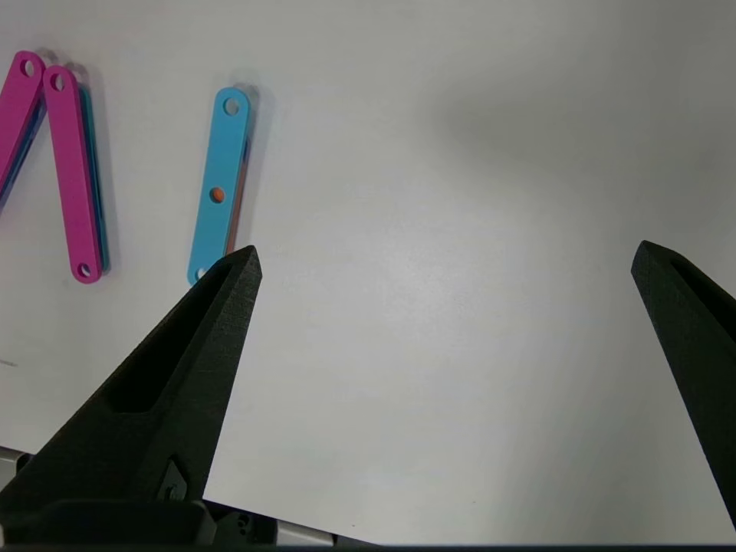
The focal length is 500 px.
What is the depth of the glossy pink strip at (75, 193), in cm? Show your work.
Real size ≈ 12.9 cm
Edges: (58, 66), (88, 283)
Size in pixels = √((88 − 58)² + (283 − 66)²) = 219 px
Distance = focal length × real size / size in pixels = 500 × 12.9 / 219 = 29.5 cm
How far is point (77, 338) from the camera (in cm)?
34.3
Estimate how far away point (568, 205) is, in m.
0.266
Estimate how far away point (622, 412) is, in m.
0.288
